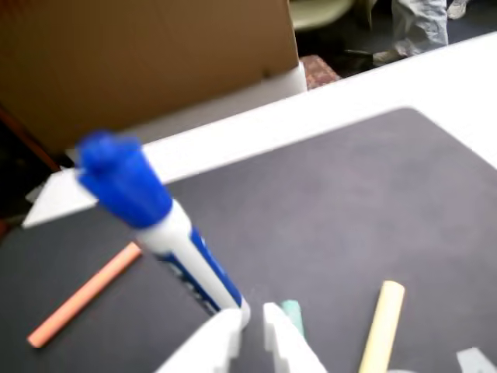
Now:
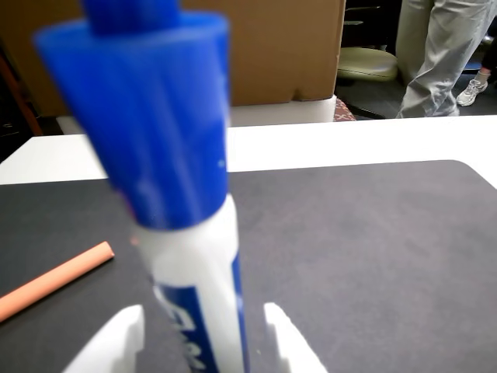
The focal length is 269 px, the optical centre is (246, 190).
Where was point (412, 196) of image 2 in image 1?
[363, 150]
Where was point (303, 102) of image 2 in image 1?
[274, 77]
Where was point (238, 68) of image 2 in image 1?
[206, 66]
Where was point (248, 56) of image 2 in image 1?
[211, 53]
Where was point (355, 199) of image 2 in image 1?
[316, 163]
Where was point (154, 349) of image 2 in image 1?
[184, 305]
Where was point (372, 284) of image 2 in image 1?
[330, 227]
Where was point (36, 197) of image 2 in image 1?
[73, 224]
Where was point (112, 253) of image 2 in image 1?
[139, 249]
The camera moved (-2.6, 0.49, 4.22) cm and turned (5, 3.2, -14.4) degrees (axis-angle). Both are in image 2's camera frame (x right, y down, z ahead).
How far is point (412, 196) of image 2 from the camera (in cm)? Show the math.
Match in image 1: (363, 150)
Lens distortion: small
Corrected for the turn = (363, 150) rotated by (-5, -3.2, 14.4) degrees = (348, 202)
Disparity in x = 348 − 412 = -64 px
Pixels from centre = 348 − 246 = 102 px
Depth = (focal length × move right − pixels from centre × move ahead) / disparity = (269 × (-2.6) − 102 × 4.22) / (-64) = (-699.4 − 430.44) / (-64) = -1129.84 / (-64) = 17.7 cm
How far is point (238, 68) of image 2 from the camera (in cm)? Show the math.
Match in image 1: (206, 66)
Lens distortion: small
Corrected for the turn = (206, 66) rotated by (-5, -3.2, 14.4) degrees = (221, 85)
Disparity in x = 221 − 238 = -17 px
Pixels from centre = 221 − 246 = -25 px
Depth = (focal length × move right − pixels from centre × move ahead) / disparity = (269 × (-2.6) − (-25) × 4.22) / (-17) = (-699.4 − (-105.5)) / (-17) = -593.9 / (-17) = 34.9 cm
